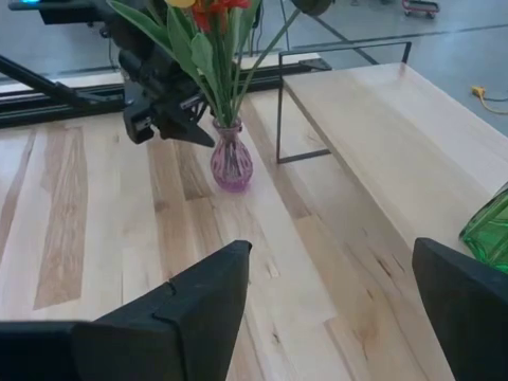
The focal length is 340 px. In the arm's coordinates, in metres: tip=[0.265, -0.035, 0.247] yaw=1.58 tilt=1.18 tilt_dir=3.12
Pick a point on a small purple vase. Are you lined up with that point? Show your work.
Small purple vase: pixel (231, 159)
Going straight down, the gripper lands: below the image
Gap right in the image ≈ -0.092 m
Gap up in the image ≈ 0.314 m
Image right, in the arm's axes = (cos(yaw), sin(yaw)) = (cos(1.58), sin(1.58)) = (-0.009, 1.000)
Image up, in the arm's axes = (-sin(yaw), cos(yaw)) = (-1.000, -0.009)
Move = gap right * image right + gap up * image up = -0.092 * (-0.009, 1.000) + 0.314 * (-1.000, -0.009) = (-0.313, -0.095) m
Target = tip + move = (0.265, -0.035) + (-0.313, -0.095) = (-0.048, -0.130) m
Distance to move = sqrt((-0.313)^2 + (-0.095)^2) = 0.327 m
Lined up (within 0.02 m)? 0.327 >= 0.02, so no
